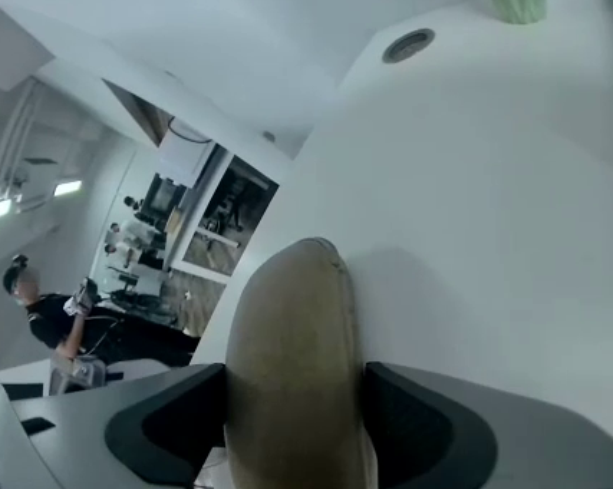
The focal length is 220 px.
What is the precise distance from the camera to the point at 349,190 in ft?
0.57

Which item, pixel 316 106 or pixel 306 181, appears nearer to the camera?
pixel 306 181

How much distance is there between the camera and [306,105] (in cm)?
43.3

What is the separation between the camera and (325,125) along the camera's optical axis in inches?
9.69

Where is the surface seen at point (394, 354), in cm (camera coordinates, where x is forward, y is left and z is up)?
(10.1, -4.6, -5.7)

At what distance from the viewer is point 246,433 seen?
2.53 inches

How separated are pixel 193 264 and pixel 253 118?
822mm

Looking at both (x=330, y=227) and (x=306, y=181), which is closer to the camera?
(x=330, y=227)

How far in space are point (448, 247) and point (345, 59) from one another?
1.352ft

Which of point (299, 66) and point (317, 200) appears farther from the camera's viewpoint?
point (299, 66)

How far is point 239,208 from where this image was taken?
249.2 centimetres

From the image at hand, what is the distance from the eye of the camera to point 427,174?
12.4cm

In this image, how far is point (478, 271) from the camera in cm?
8.6

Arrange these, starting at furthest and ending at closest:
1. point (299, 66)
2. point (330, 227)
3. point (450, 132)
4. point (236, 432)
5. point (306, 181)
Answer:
point (299, 66), point (306, 181), point (330, 227), point (450, 132), point (236, 432)

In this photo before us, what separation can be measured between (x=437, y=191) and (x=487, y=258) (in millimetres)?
49

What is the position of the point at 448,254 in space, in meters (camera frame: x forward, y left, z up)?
(0.100, -0.073, -0.004)

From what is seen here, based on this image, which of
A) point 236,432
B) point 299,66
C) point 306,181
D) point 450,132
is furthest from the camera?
point 299,66

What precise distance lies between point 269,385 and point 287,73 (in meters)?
0.51

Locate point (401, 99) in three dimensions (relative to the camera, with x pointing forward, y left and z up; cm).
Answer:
(16.3, -8.3, 12.8)

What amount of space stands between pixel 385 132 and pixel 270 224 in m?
0.16

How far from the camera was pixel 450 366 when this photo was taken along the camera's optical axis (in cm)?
8.0

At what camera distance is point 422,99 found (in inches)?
5.73

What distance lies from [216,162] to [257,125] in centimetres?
65.8
